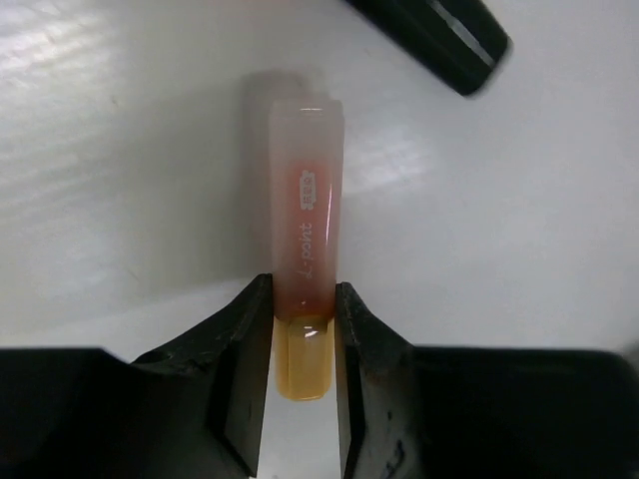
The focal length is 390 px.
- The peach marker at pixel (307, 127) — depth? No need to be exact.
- 11 cm
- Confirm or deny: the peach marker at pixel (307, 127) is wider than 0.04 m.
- No
